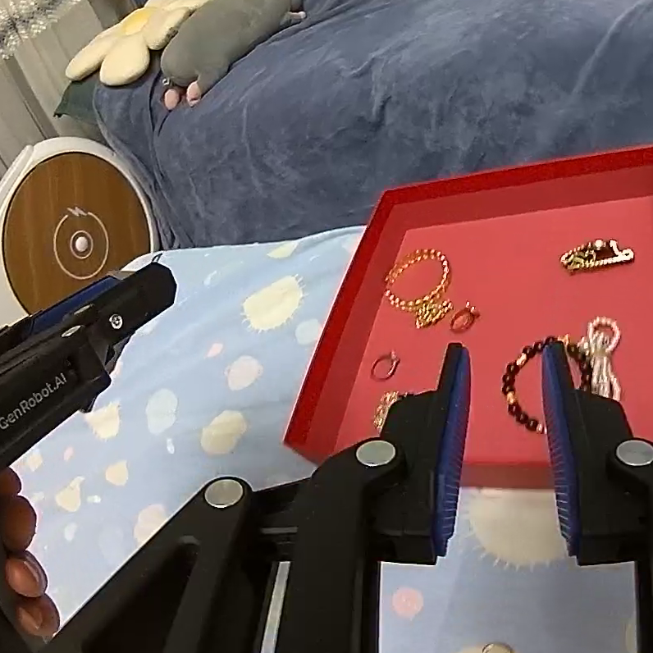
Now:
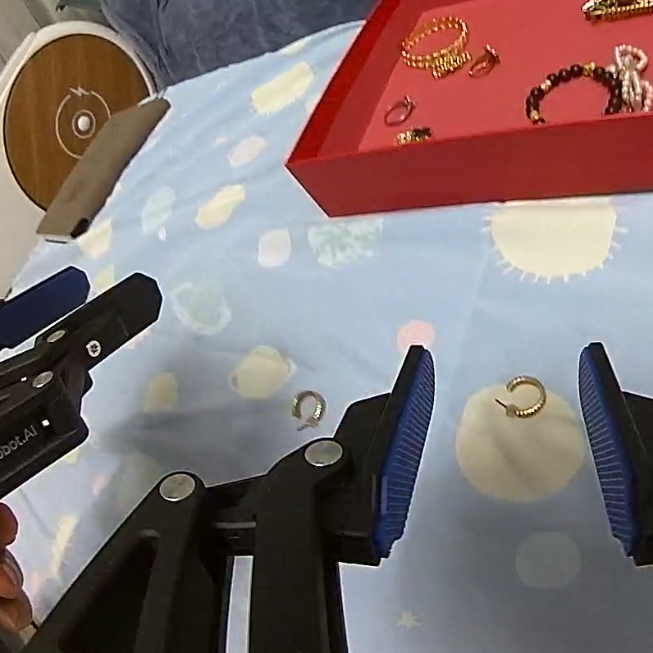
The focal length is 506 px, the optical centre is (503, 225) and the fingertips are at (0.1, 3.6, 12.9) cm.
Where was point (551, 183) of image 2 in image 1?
[525, 475]
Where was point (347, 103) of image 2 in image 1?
[337, 354]
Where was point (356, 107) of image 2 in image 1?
[345, 354]
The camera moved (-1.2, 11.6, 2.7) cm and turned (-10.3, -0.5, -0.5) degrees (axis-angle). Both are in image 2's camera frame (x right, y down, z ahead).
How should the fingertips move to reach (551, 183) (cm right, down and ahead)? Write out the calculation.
Match in image 1: (525, 475)
Lens distortion: too large to triangulate
Depth by eye: about 24.5 cm
Right of the camera = (x - centre x) * depth / focal length = (551 - 503) * 24.5 / 506 = 2.3 cm
Down from the camera = (y - centre y) * depth / focal length = (183 - 225) * 24.5 / 506 = -2.0 cm
From the fingertips = (right, down, depth) - fingertips = (2.3, -2.0, 24.5) - (0.1, 3.6, 12.9) = (2.2, -5.6, 11.6) cm
Between the fingers? no
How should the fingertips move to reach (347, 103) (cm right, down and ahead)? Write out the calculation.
Match in image 1: (337, 354)
Lens distortion: too large to triangulate
Depth by eye: about 32.1 cm
Right of the camera: about -10.4 cm
Down from the camera: about -8.1 cm
From the fingertips = (right, down, depth) - fingertips = (-10.4, -8.1, 32.1) - (0.1, 3.6, 12.9) = (-10.5, -11.7, 19.2) cm
Between the fingers? no
